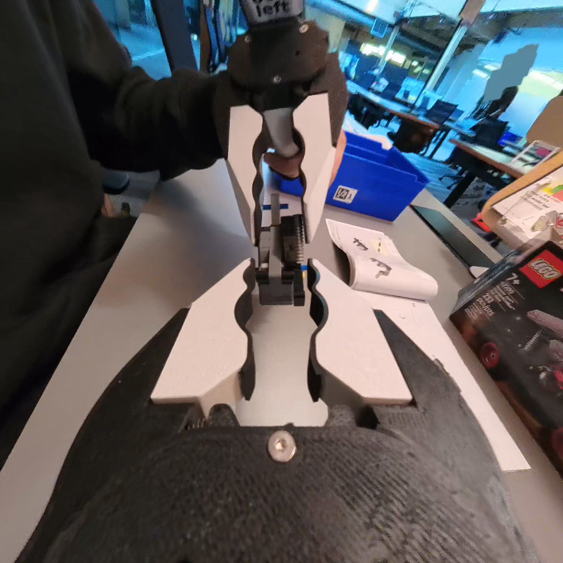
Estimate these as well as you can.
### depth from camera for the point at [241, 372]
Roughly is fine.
That's 7 cm.

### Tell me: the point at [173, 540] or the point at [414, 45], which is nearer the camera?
The point at [173, 540] is nearer.

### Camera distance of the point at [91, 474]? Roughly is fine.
I'd say 5 cm.

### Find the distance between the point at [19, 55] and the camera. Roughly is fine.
17 cm, roughly.

